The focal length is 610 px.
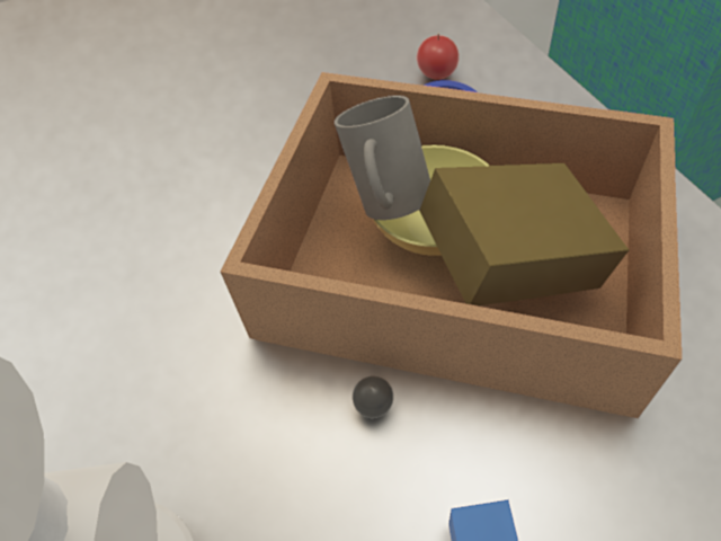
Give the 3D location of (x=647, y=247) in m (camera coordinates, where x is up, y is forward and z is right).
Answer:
(0.023, 0.594, 0.288)

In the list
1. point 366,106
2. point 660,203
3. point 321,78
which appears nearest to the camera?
point 660,203

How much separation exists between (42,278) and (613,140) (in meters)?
0.67

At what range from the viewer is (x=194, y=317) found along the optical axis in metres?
0.68

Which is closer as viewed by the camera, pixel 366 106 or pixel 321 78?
pixel 366 106

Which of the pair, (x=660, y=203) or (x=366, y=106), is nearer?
(x=660, y=203)

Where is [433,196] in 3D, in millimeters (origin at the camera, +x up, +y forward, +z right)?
(73, 596, 72)

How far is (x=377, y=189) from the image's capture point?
22.54 inches

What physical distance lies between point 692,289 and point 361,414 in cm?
39.0

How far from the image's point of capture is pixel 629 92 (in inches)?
65.27

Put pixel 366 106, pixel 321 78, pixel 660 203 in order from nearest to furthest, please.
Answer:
pixel 660 203
pixel 366 106
pixel 321 78

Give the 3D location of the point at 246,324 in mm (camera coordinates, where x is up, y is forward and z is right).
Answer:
(-54, 629, -116)

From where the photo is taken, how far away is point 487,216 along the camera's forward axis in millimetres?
552

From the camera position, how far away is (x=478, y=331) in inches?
20.54

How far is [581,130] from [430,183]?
0.20 m

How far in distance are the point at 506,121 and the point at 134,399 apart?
0.50m

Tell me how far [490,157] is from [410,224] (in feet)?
0.43

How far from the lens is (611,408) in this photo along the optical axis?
566mm

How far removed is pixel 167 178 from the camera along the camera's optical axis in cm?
80.9

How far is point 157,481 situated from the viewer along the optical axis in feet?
1.88

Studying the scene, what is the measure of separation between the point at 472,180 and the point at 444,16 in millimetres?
527

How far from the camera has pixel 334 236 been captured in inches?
28.61
